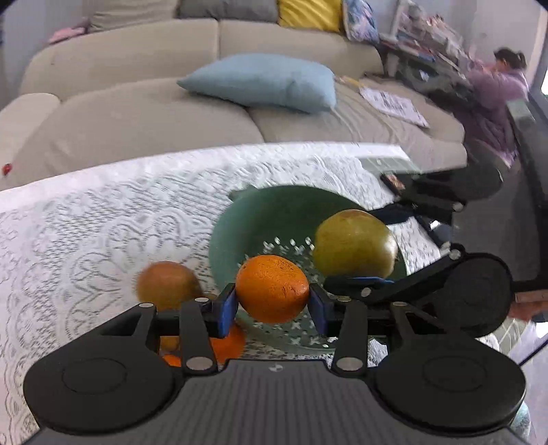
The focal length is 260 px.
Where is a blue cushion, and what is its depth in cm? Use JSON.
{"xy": [244, 79], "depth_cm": 61.3}
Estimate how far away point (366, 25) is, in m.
1.035
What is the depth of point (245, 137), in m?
0.575
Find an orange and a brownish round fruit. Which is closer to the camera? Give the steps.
Orange: pixel (271, 286), depth ≈ 12.9 cm
Brownish round fruit: pixel (166, 283), depth ≈ 21.1 cm
Depths: 12.9 < 21.1
Closer: orange
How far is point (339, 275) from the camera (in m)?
0.185
